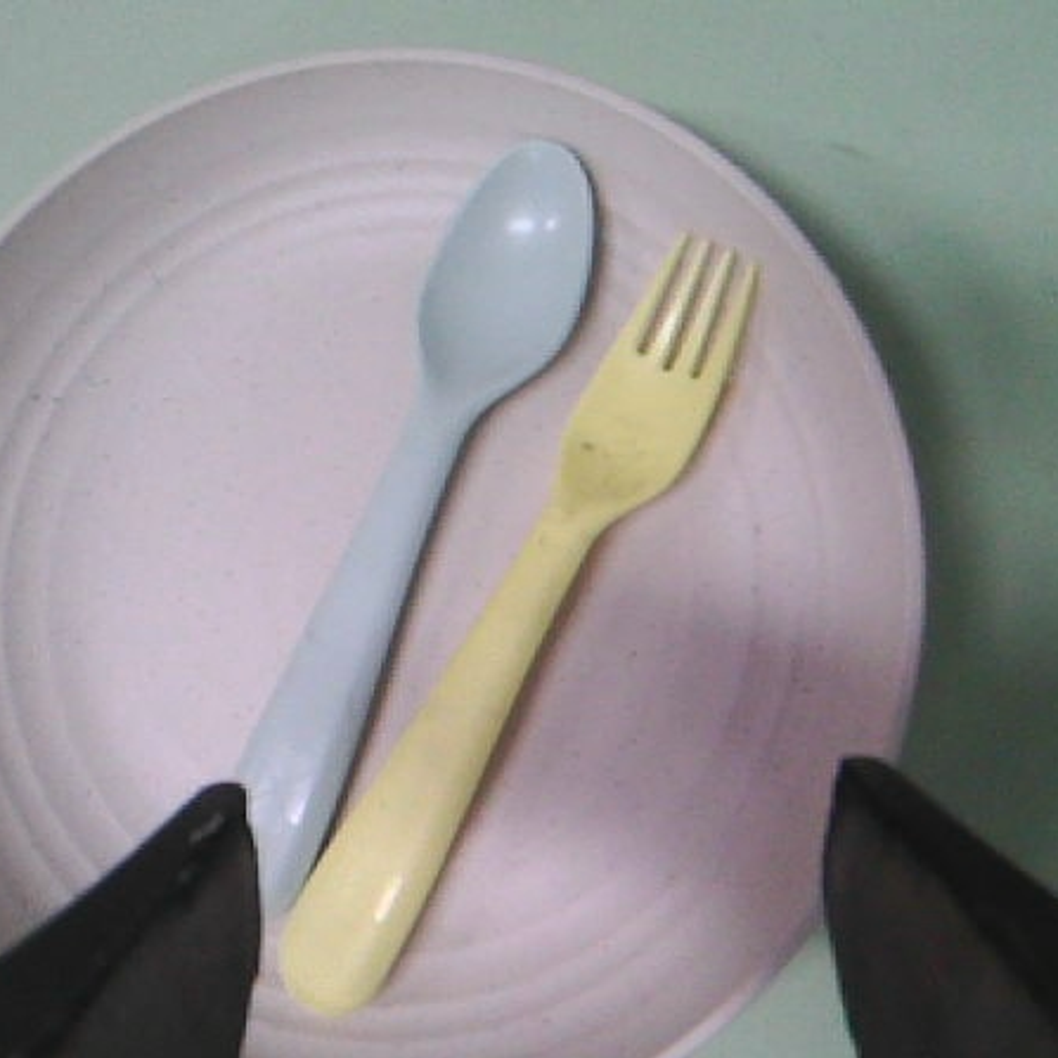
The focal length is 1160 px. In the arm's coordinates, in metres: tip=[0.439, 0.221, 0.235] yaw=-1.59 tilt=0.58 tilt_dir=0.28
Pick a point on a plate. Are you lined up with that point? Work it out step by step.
Plate: pixel (140, 431)
Going straight down, the gripper lands at: (670, 813)
Error right in the picture ≈ -0.107 m
Error up in the picture ≈ 0.079 m
Picture right, in the arm's axes = (cos(yaw), sin(yaw)) = (cos(-1.59), sin(-1.59)) = (-0.019, -1.000)
Picture up, in the arm's axes = (-sin(yaw), cos(yaw)) = (1.000, -0.019)
Move = error right * picture right + error up * picture up = -0.107 * (-0.019, -1.000) + 0.079 * (1.000, -0.019) = (0.081, 0.105) m
New position = tip + move = (0.439, 0.221) + (0.081, 0.105) = (0.520, 0.326) m
Distance to move = sqrt(0.081^2 + 0.105^2) = 0.133 m
Lined up (within 0.02 m)? 0.133 >= 0.02, so no
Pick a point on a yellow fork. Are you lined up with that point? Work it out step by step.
Yellow fork: pixel (644, 413)
Going straight down, the gripper lands at: (670, 813)
Error right in the picture ≈ -0.001 m
Error up in the picture ≈ 0.075 m
Picture right, in the arm's axes = (cos(yaw), sin(yaw)) = (cos(-1.59), sin(-1.59)) = (-0.019, -1.000)
Picture up, in the arm's axes = (-sin(yaw), cos(yaw)) = (1.000, -0.019)
Move = error right * picture right + error up * picture up = -0.001 * (-0.019, -1.000) + 0.075 * (1.000, -0.019) = (0.075, 0.000) m
New position = tip + move = (0.439, 0.221) + (0.075, 0.000) = (0.514, 0.221) m
Distance to move = sqrt(0.075^2 + 0.000^2) = 0.075 m
Lined up (within 0.02 m)? 0.075 >= 0.02, so no
